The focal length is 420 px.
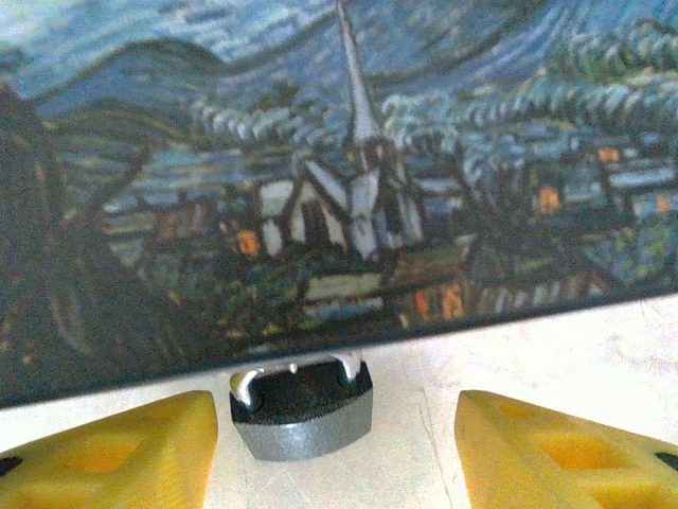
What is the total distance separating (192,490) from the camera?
0.261ft

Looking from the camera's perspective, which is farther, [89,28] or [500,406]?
[500,406]

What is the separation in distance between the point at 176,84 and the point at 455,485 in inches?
4.85

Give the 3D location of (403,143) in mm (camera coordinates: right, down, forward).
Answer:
(8, -13, 49)

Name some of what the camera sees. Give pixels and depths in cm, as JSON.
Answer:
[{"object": "painted tin", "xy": [339, 191], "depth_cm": 4.7}, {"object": "table", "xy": [593, 350], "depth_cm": 12.7}]

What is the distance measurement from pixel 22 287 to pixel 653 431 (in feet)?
0.531

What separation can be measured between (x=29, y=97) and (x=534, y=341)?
0.430ft

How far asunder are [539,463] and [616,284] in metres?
0.030

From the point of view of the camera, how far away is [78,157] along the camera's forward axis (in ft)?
0.148

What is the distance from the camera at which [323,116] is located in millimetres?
48

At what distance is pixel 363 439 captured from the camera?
117 millimetres

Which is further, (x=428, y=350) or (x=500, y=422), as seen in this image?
(x=428, y=350)

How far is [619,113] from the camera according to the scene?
52 millimetres

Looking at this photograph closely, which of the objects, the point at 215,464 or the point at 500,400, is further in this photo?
the point at 215,464

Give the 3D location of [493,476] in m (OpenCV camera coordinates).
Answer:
(0.029, 0.040, 0.075)

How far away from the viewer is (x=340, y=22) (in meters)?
0.050

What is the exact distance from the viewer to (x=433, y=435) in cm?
11.9

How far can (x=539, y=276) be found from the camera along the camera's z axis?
0.049m
